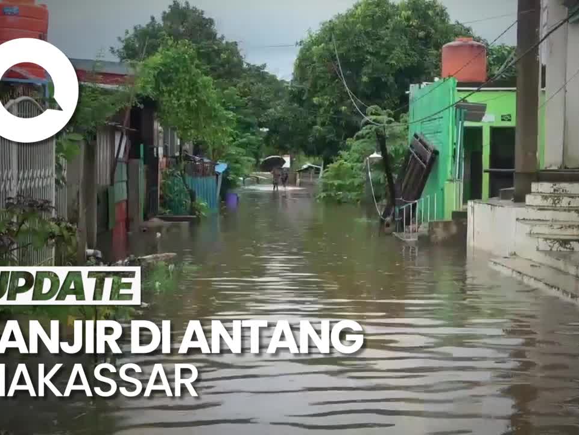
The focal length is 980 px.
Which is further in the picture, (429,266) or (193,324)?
(429,266)

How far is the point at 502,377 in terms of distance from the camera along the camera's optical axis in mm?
7783

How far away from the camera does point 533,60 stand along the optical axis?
1795 centimetres

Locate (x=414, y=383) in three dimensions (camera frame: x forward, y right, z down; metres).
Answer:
(7.55, 0.96, 1.29)

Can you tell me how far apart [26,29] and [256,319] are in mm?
5421

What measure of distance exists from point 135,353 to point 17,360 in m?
1.01

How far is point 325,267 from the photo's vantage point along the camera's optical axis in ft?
53.2

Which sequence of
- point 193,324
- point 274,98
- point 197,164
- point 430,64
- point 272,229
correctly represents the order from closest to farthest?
point 193,324, point 272,229, point 197,164, point 430,64, point 274,98

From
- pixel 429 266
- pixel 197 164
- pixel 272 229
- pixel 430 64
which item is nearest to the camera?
pixel 429 266

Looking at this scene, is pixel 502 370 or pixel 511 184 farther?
pixel 511 184

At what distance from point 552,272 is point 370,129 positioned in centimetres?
2184

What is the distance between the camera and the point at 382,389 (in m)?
7.36

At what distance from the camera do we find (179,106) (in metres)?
25.0

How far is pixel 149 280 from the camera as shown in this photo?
1369 centimetres

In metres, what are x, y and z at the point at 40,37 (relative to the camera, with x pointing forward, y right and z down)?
(13.29, -3.34, -2.41)

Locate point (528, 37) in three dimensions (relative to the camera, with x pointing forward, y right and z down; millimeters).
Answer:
(18013, 4439, -3344)

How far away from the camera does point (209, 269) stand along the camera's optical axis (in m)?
15.7

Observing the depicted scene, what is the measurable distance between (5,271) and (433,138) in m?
22.4

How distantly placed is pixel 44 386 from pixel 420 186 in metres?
18.9

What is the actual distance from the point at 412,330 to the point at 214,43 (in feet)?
127

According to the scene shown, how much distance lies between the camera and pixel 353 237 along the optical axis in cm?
2296

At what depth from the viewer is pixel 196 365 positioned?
26.7 feet

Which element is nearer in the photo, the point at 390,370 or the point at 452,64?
the point at 390,370
